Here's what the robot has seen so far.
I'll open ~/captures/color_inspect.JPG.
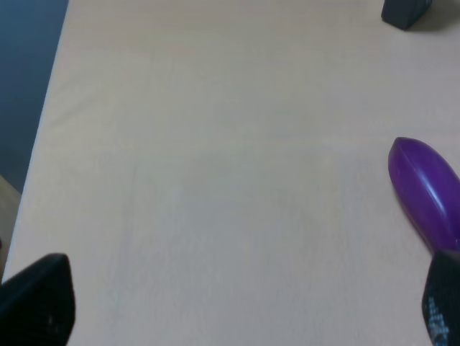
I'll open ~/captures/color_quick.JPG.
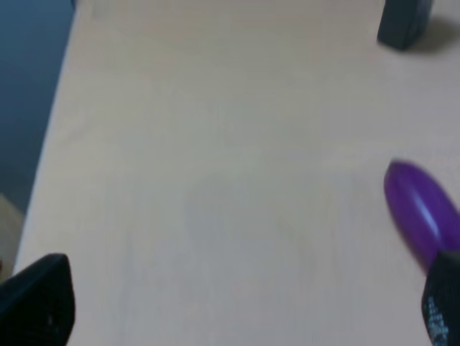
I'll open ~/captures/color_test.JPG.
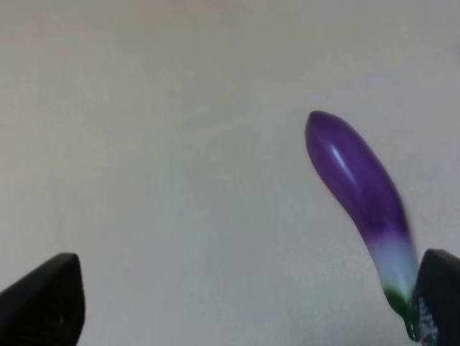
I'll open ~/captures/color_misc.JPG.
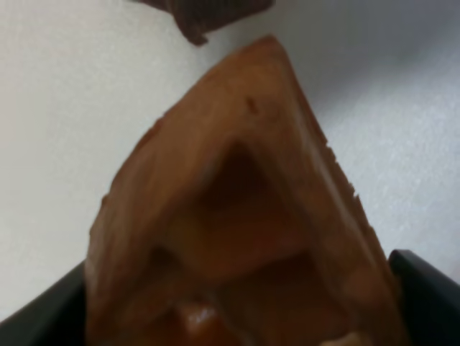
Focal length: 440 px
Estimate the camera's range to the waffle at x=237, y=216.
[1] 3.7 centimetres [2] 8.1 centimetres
[2] 8.1 centimetres
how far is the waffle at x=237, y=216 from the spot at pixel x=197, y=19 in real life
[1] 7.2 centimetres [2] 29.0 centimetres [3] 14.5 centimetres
[1] 7.2 centimetres
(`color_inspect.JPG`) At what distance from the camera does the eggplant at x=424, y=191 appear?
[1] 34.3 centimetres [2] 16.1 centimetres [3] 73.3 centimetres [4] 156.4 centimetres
[1] 34.3 centimetres
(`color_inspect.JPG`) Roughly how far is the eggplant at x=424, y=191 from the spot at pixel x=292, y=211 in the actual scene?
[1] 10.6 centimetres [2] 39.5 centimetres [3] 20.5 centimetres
[1] 10.6 centimetres
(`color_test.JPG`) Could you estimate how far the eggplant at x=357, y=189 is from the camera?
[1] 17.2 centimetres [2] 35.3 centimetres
[2] 35.3 centimetres
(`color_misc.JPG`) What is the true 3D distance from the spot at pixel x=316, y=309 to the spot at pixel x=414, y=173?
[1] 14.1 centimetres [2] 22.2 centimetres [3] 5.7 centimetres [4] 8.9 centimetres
[1] 14.1 centimetres
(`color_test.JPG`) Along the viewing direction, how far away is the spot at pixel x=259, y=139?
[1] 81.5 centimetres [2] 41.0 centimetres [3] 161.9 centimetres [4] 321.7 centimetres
[2] 41.0 centimetres
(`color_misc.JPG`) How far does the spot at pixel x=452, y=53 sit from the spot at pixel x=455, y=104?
2.2 centimetres
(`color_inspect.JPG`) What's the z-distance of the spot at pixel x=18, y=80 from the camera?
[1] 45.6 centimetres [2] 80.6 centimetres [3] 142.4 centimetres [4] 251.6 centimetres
[2] 80.6 centimetres
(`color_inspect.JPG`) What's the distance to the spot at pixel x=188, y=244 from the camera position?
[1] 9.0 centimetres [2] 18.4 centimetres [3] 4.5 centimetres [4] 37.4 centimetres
[4] 37.4 centimetres
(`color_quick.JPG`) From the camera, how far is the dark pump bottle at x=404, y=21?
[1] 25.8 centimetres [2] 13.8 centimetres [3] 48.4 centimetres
[3] 48.4 centimetres
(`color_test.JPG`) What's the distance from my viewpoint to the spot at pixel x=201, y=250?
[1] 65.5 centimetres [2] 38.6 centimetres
[2] 38.6 centimetres
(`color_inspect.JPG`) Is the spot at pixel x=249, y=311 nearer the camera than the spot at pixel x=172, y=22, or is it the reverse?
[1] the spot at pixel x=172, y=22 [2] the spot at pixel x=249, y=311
[2] the spot at pixel x=249, y=311
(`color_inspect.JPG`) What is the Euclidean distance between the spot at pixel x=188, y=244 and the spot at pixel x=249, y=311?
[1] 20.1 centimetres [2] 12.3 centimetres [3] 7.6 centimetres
[3] 7.6 centimetres
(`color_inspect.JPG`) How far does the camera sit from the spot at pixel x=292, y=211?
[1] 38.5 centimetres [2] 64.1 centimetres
[1] 38.5 centimetres
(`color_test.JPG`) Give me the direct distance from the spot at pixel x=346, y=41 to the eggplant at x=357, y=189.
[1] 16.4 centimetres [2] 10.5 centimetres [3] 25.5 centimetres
[1] 16.4 centimetres
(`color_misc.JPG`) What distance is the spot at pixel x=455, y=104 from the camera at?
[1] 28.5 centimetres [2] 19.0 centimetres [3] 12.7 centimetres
[2] 19.0 centimetres
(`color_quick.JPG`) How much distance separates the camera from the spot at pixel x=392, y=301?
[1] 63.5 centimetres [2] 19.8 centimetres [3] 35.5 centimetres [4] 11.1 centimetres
[3] 35.5 centimetres
